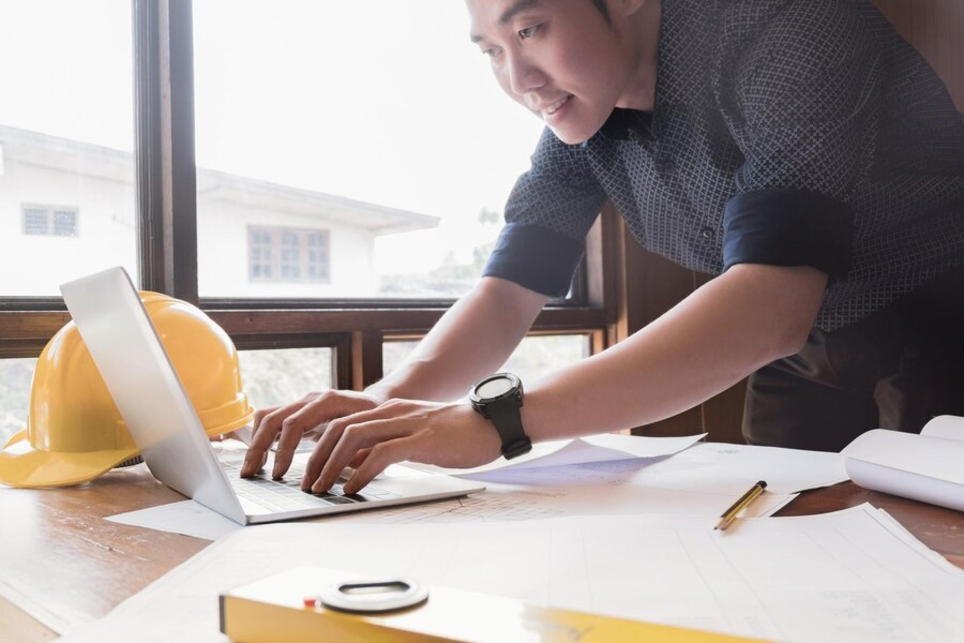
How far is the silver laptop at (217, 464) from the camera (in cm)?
71.7
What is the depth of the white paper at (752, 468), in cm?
84.1
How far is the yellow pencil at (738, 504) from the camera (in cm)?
62.8
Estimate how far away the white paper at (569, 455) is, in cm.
93.7
